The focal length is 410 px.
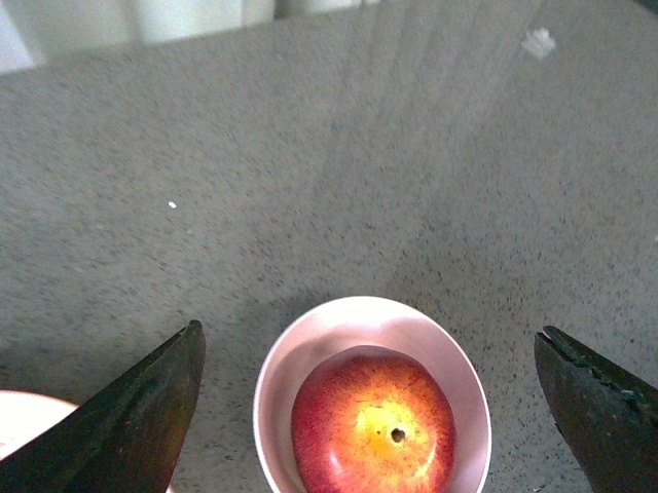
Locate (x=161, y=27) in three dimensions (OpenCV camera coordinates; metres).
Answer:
(-0.160, -0.217, 0.392)

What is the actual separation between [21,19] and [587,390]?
1.395 feet

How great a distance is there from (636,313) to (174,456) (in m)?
0.352

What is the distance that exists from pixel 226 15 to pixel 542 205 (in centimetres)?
35.2

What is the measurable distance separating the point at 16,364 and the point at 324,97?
0.312 meters

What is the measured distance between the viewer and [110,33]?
374 millimetres

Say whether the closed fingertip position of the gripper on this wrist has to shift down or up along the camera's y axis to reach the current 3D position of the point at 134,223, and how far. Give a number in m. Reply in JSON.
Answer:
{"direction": "up", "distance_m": 0.041}

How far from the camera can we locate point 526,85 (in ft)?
1.496

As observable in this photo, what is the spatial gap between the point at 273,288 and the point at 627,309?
27.1 cm

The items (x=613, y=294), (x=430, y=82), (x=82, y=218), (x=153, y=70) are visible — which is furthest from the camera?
(x=430, y=82)

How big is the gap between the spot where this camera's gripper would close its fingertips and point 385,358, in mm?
94

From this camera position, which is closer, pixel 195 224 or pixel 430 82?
pixel 195 224

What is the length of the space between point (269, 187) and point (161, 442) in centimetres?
25.1

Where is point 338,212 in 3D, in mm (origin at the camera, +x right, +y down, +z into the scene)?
(8, -31, 314)

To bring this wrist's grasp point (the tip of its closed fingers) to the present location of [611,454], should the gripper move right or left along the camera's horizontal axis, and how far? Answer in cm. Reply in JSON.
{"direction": "right", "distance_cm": 4.5}

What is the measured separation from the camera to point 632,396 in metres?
0.073

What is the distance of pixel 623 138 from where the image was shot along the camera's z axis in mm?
431

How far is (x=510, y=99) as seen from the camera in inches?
17.20

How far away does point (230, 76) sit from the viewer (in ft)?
1.246

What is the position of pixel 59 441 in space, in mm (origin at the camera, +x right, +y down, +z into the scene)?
(-42, 30, 64)

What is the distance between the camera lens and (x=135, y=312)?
9.68 inches

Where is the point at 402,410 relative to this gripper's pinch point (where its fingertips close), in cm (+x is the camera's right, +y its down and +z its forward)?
(2.3, 4.6, 7.2)

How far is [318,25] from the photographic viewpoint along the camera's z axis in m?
0.452

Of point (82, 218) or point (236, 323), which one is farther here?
point (82, 218)

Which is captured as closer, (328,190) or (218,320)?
(218,320)

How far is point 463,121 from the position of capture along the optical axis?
40.2 cm

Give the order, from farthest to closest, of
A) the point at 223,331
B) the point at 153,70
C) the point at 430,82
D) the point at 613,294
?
1. the point at 430,82
2. the point at 153,70
3. the point at 613,294
4. the point at 223,331
